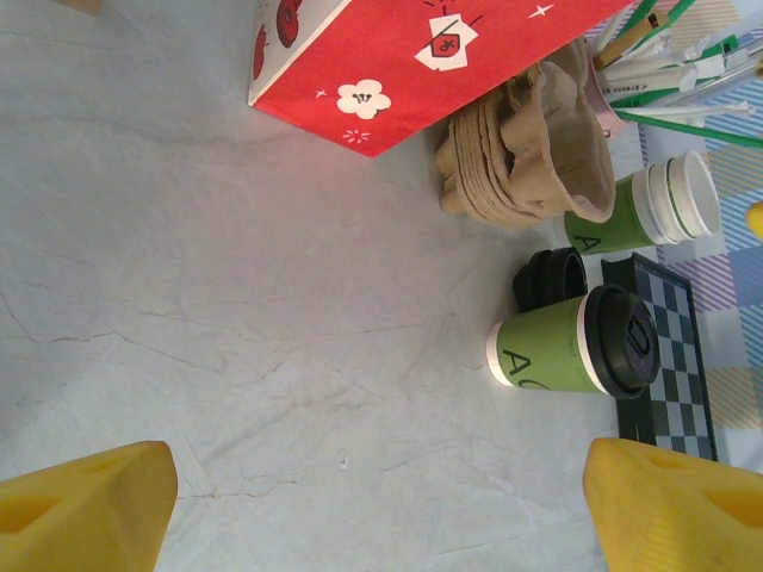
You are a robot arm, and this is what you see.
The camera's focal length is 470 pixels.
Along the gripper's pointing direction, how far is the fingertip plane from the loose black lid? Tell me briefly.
12.9 inches more.
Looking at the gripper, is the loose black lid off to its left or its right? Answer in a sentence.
For the loose black lid, it's right.
